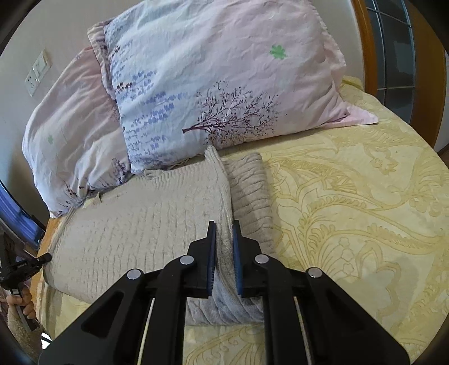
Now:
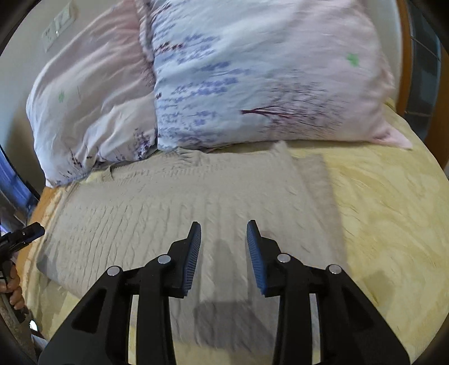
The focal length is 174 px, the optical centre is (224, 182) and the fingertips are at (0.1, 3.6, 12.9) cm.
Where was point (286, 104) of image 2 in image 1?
[217, 114]
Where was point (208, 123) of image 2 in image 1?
[160, 146]
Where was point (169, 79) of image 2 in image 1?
[127, 115]
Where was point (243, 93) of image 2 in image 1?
[181, 115]
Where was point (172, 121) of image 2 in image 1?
[136, 149]
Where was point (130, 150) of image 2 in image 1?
[112, 177]
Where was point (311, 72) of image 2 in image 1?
[234, 79]
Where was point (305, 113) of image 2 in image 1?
[236, 118]
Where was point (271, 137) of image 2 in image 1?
[215, 146]
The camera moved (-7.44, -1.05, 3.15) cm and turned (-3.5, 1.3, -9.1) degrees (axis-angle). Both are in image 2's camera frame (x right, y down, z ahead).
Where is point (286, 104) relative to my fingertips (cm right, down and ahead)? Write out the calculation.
Match in image 1: (217, 114)
Lens distortion: too large to triangulate
Estimated depth: about 18.9 cm
Right of the camera: about 7.7 cm
Down from the camera: about -9.7 cm
From the fingertips = (right, down, depth) - fingertips = (7.7, -9.7, 18.9) - (0.1, 3.6, 12.9) = (7.6, -13.3, 6.0) cm
Would closing now pinch that exact spot? no
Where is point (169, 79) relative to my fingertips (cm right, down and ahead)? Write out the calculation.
Match in image 1: (127, 115)
Lens distortion: too large to triangulate
Estimated depth: about 21.2 cm
Right of the camera: about -7.9 cm
Down from the camera: about -15.0 cm
From the fingertips = (right, down, depth) - fingertips = (-7.9, -15.0, 21.2) - (0.1, 3.6, 12.9) = (-8.0, -18.6, 8.3) cm
Would closing now pinch that exact spot? no
